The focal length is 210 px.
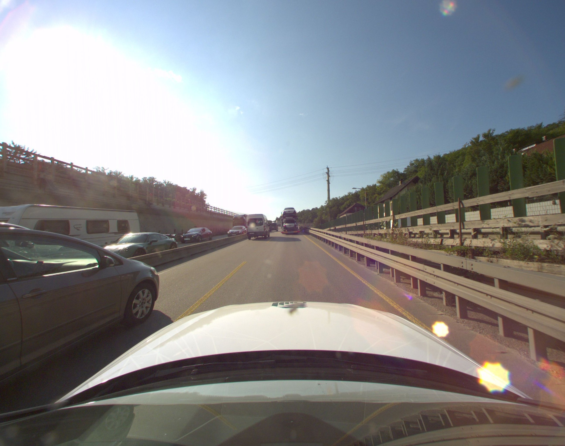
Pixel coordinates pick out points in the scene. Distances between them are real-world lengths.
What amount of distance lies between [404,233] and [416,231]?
836 millimetres

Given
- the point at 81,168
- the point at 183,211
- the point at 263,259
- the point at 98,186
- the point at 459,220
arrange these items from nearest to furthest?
1. the point at 459,220
2. the point at 263,259
3. the point at 81,168
4. the point at 98,186
5. the point at 183,211

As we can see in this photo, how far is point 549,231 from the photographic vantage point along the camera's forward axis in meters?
2.85

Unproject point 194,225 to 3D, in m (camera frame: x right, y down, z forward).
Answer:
(-16.32, 0.74, 37.55)

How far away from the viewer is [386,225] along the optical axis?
9124 mm

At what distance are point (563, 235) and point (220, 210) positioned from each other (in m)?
49.8

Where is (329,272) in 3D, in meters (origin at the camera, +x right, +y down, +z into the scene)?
(1.30, 1.53, 6.44)

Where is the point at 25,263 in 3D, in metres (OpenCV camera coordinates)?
(-2.45, 0.39, 1.99)

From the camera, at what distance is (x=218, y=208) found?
4762 centimetres

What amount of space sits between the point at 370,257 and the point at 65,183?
19885 millimetres

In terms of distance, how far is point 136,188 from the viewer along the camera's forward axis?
21.1 meters

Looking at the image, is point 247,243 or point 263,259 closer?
point 263,259

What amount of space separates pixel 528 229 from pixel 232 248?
13.1 m

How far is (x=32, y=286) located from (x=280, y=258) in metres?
7.55

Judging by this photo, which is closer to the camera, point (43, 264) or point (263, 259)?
point (43, 264)

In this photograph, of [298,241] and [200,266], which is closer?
[200,266]

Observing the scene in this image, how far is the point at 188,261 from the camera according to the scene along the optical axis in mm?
8996

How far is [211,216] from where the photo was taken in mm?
43178

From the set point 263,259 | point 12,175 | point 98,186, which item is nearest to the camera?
point 263,259

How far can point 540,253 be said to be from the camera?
305 centimetres

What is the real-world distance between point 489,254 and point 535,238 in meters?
0.75

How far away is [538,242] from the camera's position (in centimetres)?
311

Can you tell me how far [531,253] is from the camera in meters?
3.15
